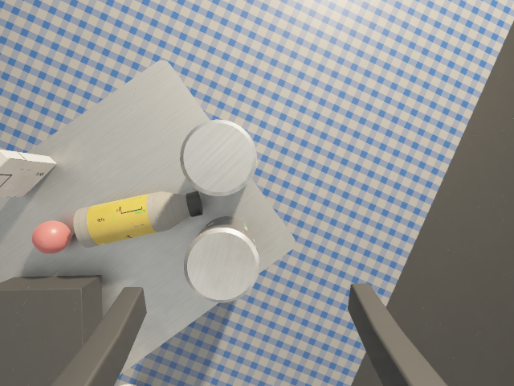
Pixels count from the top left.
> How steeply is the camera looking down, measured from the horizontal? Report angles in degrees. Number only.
86
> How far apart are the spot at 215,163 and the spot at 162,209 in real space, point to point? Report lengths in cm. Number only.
10
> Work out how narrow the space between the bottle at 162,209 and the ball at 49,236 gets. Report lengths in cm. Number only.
2
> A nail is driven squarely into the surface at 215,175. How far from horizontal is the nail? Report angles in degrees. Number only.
90
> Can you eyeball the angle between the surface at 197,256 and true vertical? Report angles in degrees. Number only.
90
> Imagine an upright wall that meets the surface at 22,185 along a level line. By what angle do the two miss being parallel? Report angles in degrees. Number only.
0
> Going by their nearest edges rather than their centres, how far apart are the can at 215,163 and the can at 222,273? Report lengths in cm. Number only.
3
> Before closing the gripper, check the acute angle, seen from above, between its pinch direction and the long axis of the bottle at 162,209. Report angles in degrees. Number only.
12
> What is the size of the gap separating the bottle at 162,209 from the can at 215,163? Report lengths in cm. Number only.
1
